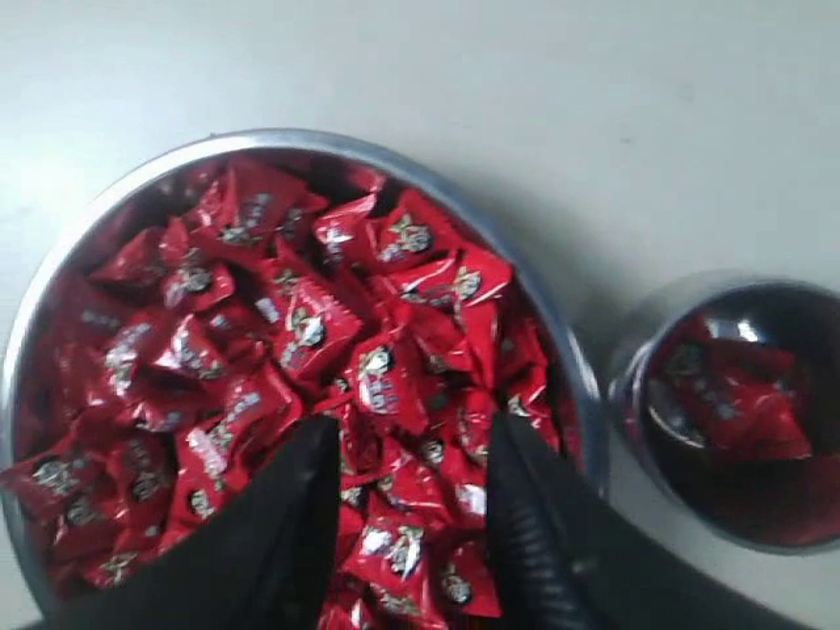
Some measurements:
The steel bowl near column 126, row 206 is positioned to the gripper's left.
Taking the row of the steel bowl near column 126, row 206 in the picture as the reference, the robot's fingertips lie below it.
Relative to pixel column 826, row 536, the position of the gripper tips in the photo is higher.
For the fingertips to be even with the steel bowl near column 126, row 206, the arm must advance 15 centimeters.
